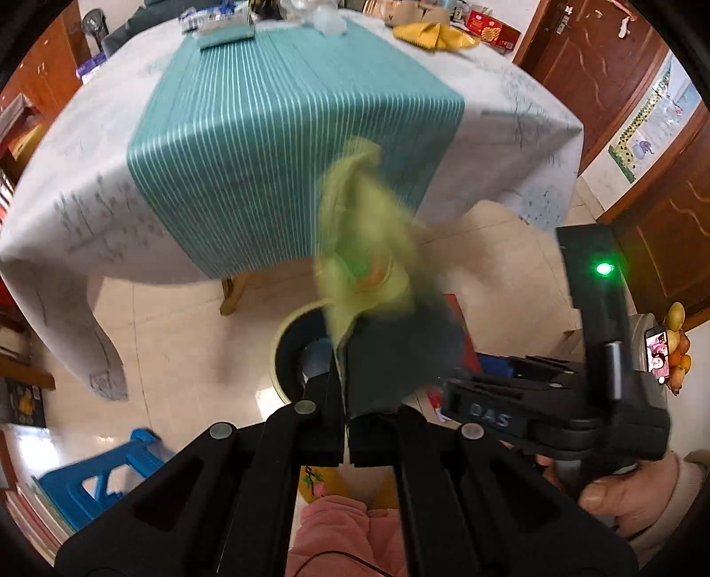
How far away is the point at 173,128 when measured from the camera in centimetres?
13.6

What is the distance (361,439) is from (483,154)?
0.945ft

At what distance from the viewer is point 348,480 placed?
2.084 feet

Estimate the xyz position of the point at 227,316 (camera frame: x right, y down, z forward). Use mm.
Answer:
(-377, 110, 788)

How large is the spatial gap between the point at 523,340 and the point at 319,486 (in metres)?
0.851

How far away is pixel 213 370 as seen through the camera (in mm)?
719

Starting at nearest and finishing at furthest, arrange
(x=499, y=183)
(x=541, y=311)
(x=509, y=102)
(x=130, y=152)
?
1. (x=130, y=152)
2. (x=509, y=102)
3. (x=499, y=183)
4. (x=541, y=311)

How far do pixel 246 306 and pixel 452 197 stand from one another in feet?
2.260

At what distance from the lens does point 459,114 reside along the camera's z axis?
0.611 feet

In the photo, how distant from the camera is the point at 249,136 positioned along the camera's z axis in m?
0.150

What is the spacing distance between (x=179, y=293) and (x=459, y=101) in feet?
3.036

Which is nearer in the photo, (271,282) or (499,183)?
(499,183)

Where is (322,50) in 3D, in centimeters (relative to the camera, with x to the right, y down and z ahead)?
(-2.6, -23.1, 20.0)

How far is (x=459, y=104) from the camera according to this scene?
18.2 cm

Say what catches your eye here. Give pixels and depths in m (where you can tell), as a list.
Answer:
- cream tiled floor [177, 337]: 0.741 m
- crumpled yellow-green plastic wrapper [364, 248]
- blue plastic stool [106, 475]
- teal striped runner [275, 132]: 0.155 m
- dark liner [291, 350]
- white printed cloth [80, 187]

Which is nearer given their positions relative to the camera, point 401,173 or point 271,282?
point 401,173

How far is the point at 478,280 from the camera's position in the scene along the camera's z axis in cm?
93.0

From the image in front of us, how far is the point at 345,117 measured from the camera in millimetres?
164
